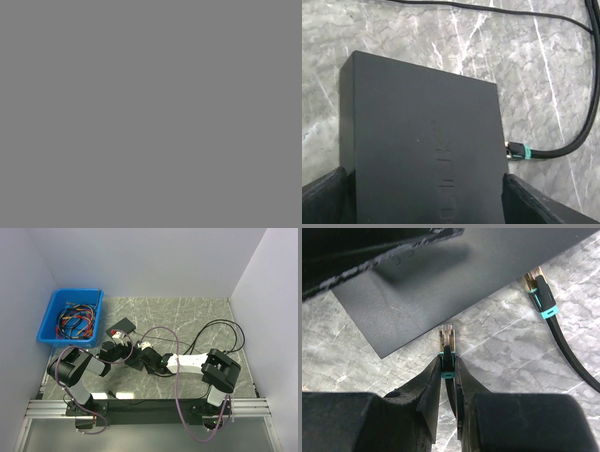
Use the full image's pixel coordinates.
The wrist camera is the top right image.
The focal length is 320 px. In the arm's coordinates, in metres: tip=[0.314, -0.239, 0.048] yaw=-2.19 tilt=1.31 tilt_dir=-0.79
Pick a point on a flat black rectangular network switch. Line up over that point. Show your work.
Flat black rectangular network switch: pixel (421, 131)
Spot straight below the gripper: (414, 182)
Error right in the image ~ 0.003 m
Error up in the image ~ 0.028 m
Image right, in the arm's axes = (cos(yaw), sin(yaw)) = (cos(-2.19), sin(-2.19)) = (-0.580, -0.814)
Image up, in the arm's axes = (-sin(yaw), cos(yaw)) = (0.814, -0.580)
Move = error right * image right + error up * image up = 0.003 * (-0.580, -0.814) + 0.028 * (0.814, -0.580) = (0.021, -0.019) m
Goal = tip + move = (0.314, -0.239) + (0.021, -0.019) = (0.335, -0.258) m
Distance to move = sqrt(0.021**2 + (-0.019)**2) = 0.028 m
Lined up before the move (within 0.02 m)? 0.028 >= 0.02, so no
